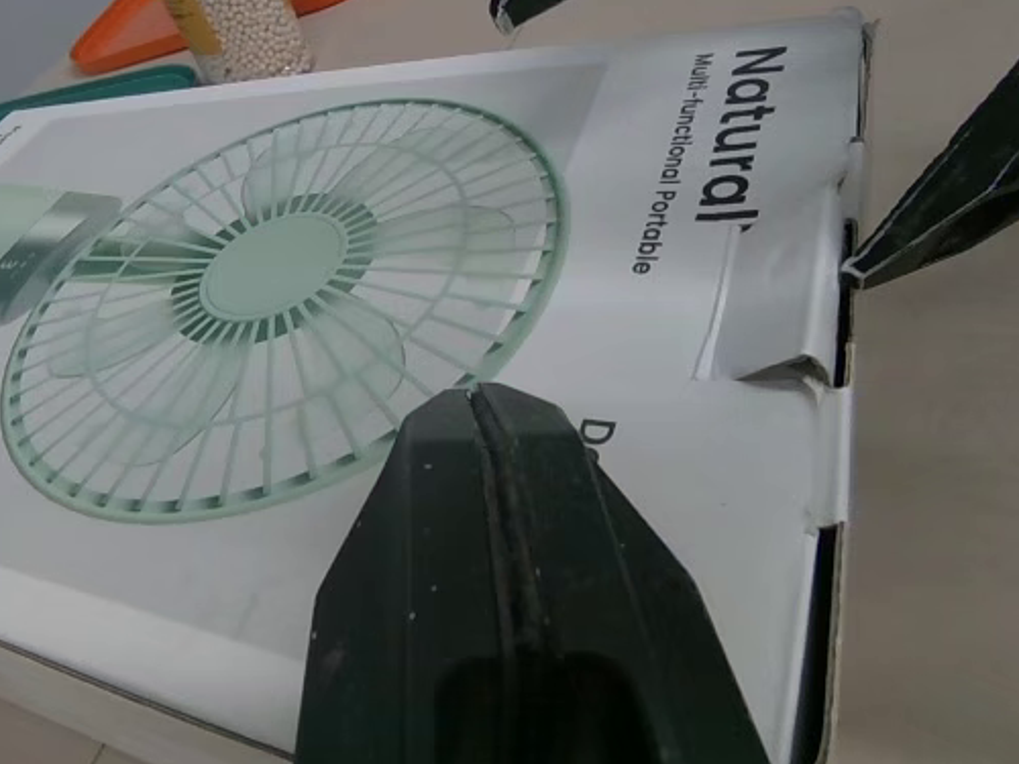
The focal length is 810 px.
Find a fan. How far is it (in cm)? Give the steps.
Pixel: (349, 263)
Opposite edges: (32, 480), (533, 145)
Size in the image = √((533 − 32)² + (480 − 145)²) = 603 px
Physical size ≈ 10.7 cm
Depth = focal length × physical size / size in the image = 810 × 10.7 / 603 = 14.4 cm
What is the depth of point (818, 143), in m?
0.132
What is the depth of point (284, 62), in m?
0.409
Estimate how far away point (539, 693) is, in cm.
6.0
